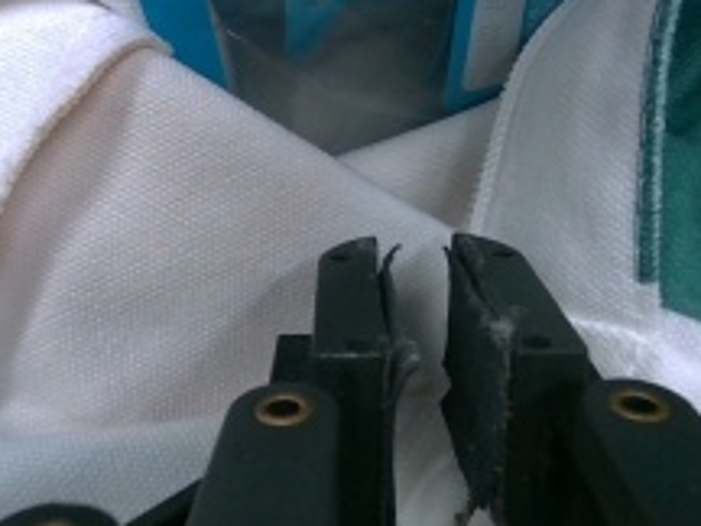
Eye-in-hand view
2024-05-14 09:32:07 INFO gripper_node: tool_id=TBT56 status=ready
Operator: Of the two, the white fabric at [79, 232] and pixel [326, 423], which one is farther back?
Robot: The white fabric at [79, 232]
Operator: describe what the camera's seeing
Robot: A black two-fingered gripper with worn pads is over folded white fabric, with a green section at the right and a blue and grey item at the top.
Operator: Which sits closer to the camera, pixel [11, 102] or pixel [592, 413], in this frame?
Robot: Pixel [592, 413]
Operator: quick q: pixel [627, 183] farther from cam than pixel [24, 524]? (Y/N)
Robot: Y
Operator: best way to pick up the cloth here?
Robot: Pinch a raised fold or a free edge and lift slowly so it doesn't snag.
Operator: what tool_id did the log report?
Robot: TBT56
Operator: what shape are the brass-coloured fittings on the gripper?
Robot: Round rings
